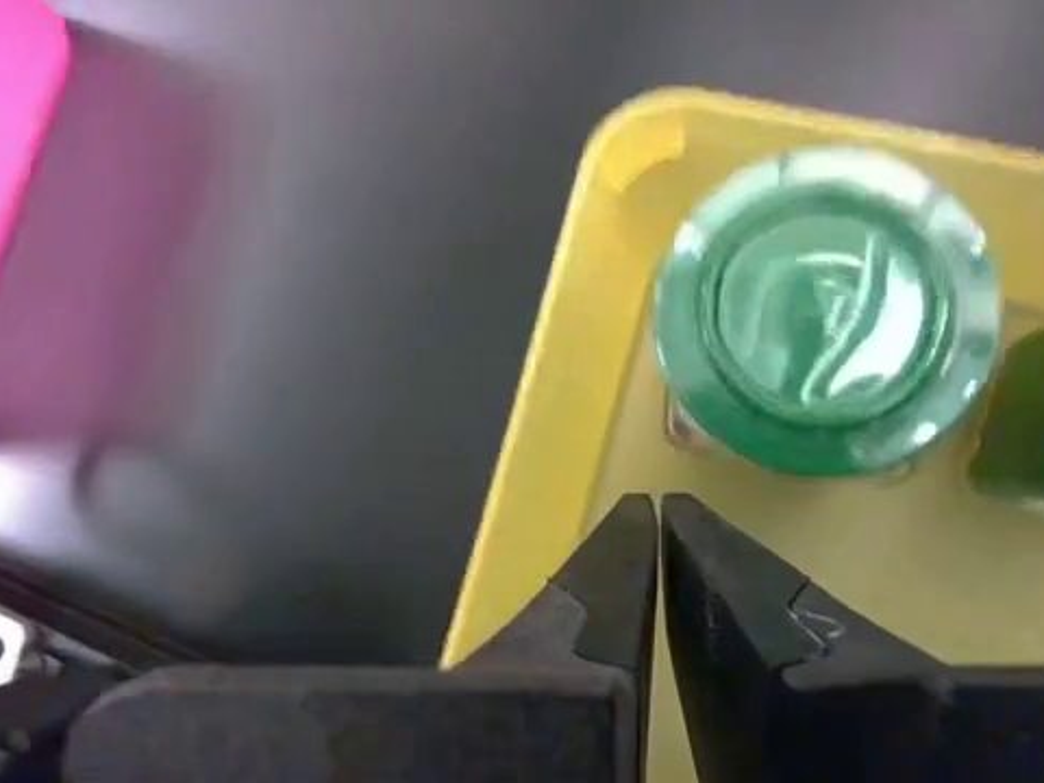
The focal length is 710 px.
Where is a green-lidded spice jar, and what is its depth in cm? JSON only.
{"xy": [827, 286], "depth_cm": 9.2}
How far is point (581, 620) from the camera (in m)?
0.065
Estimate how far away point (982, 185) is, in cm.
13.7
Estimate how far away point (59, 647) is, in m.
0.213
